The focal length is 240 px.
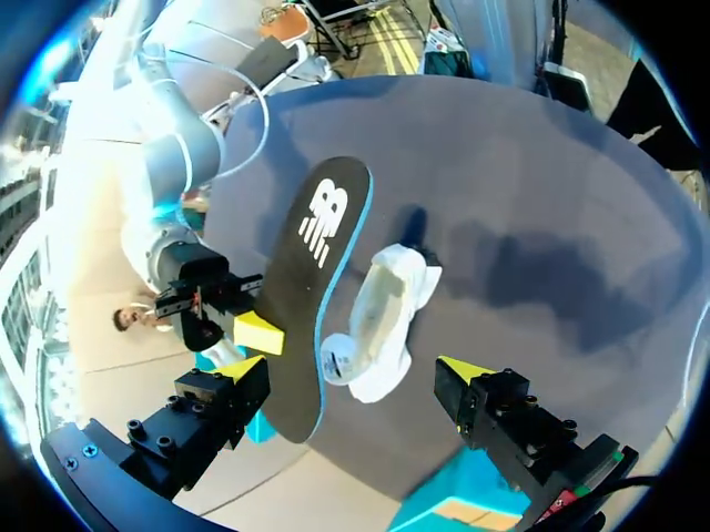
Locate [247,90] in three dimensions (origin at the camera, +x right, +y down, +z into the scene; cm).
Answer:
(-67.5, -116.4, 105.7)

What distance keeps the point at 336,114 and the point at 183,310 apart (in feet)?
1.608

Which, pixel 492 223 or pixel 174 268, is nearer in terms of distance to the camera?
pixel 174 268

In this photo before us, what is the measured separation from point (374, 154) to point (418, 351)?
0.367m

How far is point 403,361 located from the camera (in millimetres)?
374

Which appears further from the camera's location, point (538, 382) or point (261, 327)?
point (538, 382)

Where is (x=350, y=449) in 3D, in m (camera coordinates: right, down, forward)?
(-0.008, 0.452, 0.471)

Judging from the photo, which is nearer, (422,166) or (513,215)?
(513,215)

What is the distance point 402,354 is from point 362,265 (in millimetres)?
174

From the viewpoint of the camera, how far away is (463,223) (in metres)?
0.331

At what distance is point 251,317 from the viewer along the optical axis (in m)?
0.150

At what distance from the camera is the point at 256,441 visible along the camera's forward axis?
45.9 cm

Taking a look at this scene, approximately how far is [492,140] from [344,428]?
0.669 m

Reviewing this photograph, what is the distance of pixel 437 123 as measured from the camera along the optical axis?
33.3 centimetres

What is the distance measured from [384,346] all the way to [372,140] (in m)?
0.367

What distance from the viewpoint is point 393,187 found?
1.274 ft

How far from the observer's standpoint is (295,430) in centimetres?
15.9

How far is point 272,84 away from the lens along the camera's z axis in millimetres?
1041

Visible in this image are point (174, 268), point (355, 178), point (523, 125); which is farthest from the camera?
point (523, 125)

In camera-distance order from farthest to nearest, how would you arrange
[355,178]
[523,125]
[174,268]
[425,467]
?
[425,467] > [523,125] > [174,268] > [355,178]

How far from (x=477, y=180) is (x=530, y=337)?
0.261 meters

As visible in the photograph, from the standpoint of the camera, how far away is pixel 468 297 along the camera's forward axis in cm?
33.2

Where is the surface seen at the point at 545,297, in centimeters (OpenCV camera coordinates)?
(28.9, 3.9, 26.4)
